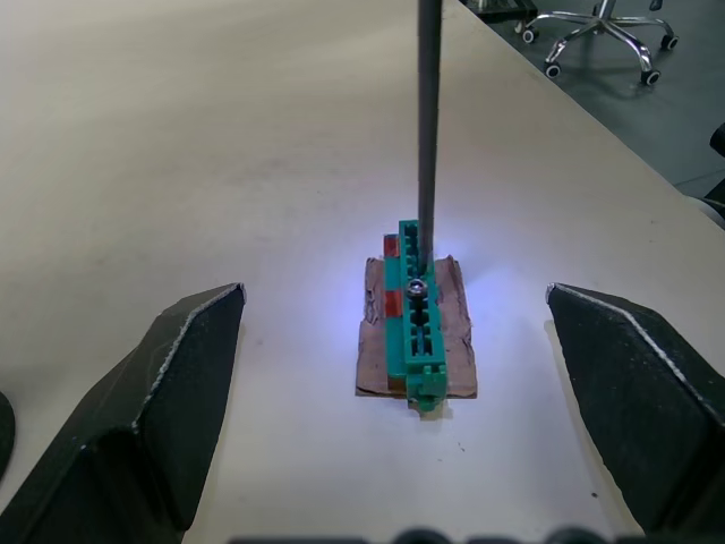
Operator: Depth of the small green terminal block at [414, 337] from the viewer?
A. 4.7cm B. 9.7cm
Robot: B
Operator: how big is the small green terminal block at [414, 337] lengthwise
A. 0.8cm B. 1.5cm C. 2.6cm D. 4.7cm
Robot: D
